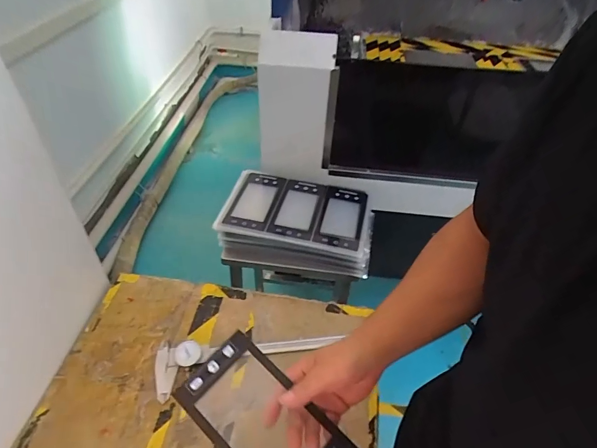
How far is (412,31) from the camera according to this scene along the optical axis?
1.270 m

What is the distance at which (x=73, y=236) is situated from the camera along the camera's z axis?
27.62 inches

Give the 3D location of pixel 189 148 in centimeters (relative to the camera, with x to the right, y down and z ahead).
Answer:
(-62.7, -43.4, 214.9)

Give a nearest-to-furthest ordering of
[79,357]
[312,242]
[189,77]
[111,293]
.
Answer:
[79,357] → [111,293] → [312,242] → [189,77]

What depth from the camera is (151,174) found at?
1.845 metres

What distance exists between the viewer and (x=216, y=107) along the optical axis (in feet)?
8.083

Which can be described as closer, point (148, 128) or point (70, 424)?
point (70, 424)

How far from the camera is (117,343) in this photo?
64.5 centimetres

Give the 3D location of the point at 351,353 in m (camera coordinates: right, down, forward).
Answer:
(0.059, 0.144, 0.418)

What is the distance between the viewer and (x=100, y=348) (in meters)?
0.636

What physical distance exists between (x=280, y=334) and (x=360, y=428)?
19.5 cm

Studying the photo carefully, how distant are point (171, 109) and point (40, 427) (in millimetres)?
1904

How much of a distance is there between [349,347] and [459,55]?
1060 mm

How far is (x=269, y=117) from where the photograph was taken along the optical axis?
1.004m

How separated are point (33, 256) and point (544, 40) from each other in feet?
7.132

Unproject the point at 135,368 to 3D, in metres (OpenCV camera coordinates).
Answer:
(-0.269, 0.239, 0.617)

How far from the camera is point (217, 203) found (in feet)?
6.127

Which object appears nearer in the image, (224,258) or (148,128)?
(224,258)

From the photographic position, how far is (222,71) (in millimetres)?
2688

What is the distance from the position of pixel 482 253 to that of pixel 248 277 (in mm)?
573

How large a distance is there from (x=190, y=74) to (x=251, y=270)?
66.09 inches

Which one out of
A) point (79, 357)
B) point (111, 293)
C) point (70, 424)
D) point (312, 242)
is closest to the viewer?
point (70, 424)

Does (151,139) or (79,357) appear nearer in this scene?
(79,357)
